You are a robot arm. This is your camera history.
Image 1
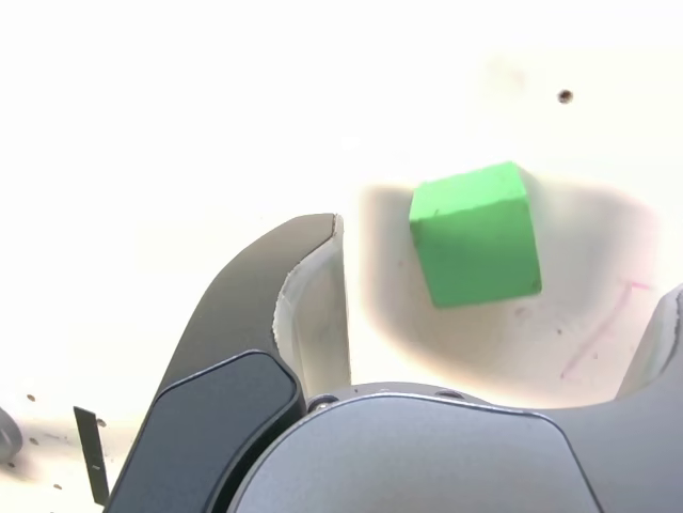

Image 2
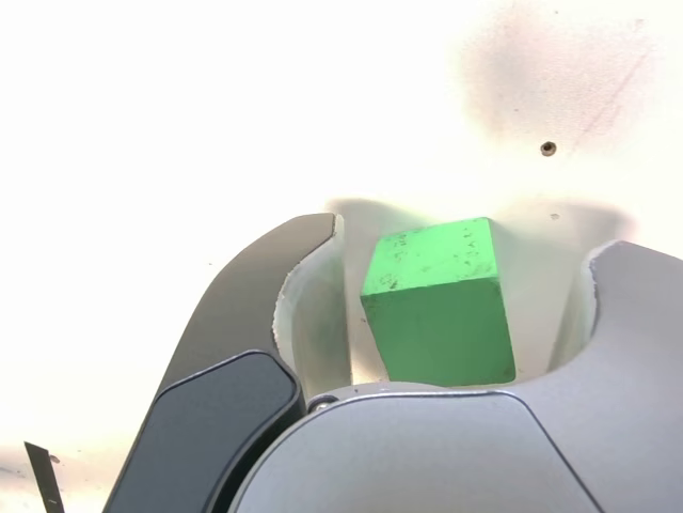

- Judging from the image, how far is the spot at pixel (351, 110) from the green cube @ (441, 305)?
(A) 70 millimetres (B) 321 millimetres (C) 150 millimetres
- A
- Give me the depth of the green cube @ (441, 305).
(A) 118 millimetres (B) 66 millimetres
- A
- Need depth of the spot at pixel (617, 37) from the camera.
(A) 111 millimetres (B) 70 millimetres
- A
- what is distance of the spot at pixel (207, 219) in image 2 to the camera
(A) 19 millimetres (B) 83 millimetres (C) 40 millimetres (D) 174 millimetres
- D
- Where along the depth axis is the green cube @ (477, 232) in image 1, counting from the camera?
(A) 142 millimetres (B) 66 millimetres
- A
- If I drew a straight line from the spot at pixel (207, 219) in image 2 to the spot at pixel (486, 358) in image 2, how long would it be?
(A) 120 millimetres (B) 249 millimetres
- A
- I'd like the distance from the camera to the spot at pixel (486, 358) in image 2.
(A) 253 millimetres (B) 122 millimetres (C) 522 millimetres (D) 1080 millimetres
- B
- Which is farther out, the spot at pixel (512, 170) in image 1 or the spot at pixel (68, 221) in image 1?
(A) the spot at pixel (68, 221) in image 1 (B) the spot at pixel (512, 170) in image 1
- A
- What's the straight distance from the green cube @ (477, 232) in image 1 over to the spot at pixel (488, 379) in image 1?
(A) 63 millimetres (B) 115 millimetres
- B
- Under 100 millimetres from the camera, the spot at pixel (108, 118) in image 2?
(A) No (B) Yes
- A
